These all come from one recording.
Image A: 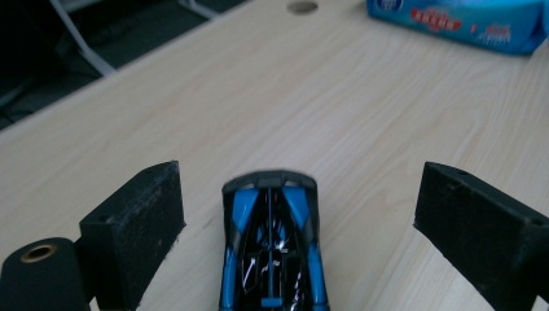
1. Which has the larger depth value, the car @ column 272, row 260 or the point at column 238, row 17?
The point at column 238, row 17
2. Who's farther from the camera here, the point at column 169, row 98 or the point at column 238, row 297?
The point at column 169, row 98
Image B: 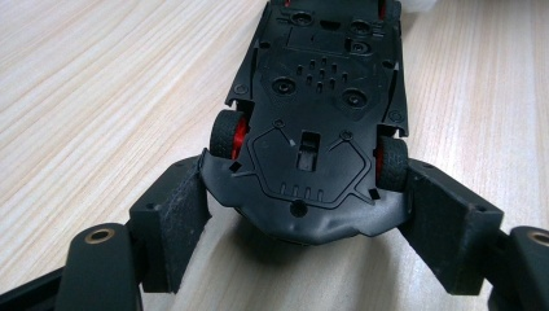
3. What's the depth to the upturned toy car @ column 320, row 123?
~88 mm
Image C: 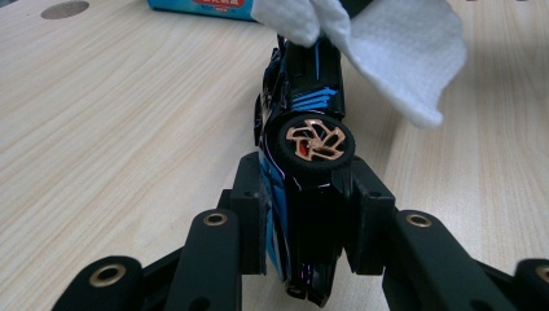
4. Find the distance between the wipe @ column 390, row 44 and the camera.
~113 mm
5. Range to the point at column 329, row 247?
~77 mm
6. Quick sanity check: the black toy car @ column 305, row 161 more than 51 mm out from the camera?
Yes
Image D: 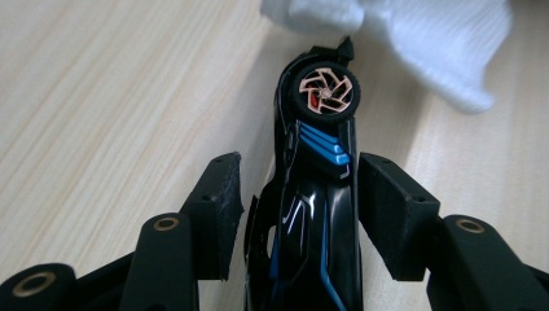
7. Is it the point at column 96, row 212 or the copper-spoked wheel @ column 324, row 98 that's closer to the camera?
The copper-spoked wheel @ column 324, row 98
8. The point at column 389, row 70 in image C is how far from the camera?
~110 mm
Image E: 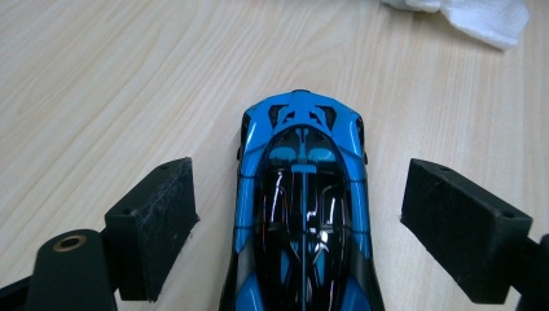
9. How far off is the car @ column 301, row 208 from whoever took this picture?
~125 mm
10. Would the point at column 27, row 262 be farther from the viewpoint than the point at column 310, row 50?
No
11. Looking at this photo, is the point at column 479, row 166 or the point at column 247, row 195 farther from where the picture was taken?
The point at column 479, row 166
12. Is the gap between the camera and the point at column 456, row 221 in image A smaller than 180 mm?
Yes
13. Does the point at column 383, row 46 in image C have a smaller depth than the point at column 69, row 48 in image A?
Yes
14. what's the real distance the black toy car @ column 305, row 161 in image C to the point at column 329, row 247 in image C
~26 mm
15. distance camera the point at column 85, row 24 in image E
~234 mm
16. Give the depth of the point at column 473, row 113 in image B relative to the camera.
~142 mm
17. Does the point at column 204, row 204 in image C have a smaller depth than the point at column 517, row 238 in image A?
No
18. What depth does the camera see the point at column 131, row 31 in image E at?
~228 mm
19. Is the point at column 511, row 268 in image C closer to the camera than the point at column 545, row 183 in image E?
Yes
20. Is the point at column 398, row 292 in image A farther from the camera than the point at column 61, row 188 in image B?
Yes
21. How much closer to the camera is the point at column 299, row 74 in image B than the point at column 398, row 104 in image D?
58 mm
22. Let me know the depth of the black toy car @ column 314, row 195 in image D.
~78 mm
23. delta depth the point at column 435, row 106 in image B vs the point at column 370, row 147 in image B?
~60 mm
